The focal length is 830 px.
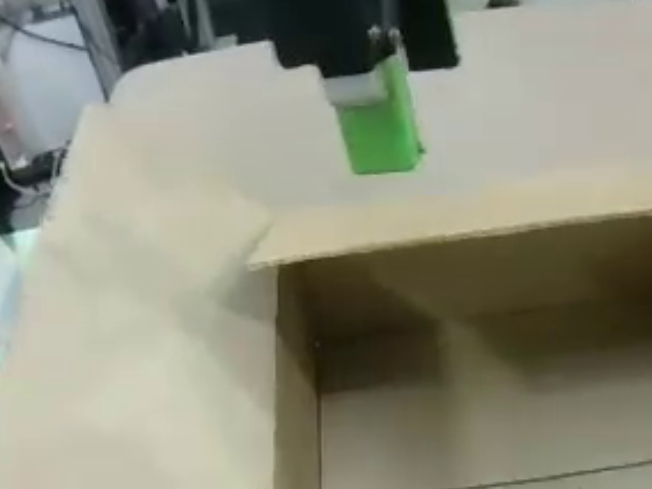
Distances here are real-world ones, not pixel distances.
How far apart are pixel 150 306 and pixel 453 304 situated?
22.1cm

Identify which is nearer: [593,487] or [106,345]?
[106,345]

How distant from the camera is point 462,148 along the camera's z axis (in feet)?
2.105

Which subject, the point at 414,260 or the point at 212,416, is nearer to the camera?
the point at 212,416

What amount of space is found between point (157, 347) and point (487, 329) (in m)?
0.238

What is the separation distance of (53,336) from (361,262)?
228 millimetres

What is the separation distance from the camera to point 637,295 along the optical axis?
0.494 m

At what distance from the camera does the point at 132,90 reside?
32.92 inches

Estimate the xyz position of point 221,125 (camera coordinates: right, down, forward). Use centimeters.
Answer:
(-9.4, -10.7, 74.0)

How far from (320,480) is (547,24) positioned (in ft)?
1.753

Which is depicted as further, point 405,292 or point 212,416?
point 405,292

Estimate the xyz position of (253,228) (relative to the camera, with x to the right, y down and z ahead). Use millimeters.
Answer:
(-38, -9, 436)

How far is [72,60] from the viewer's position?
7.339ft

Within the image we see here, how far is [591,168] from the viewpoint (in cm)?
59.4

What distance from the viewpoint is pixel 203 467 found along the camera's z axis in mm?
304

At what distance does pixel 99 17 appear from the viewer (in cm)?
213.8

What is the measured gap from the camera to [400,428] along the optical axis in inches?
17.86

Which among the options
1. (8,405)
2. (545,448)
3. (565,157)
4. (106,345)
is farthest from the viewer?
(565,157)

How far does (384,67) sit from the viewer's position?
232 millimetres

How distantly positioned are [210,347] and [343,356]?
164 millimetres

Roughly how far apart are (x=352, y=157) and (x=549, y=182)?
6.31 inches

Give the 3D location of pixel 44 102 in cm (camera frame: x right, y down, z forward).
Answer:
(-81.9, -42.3, 232.1)

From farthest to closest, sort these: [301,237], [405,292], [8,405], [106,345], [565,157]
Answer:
[565,157]
[405,292]
[301,237]
[106,345]
[8,405]
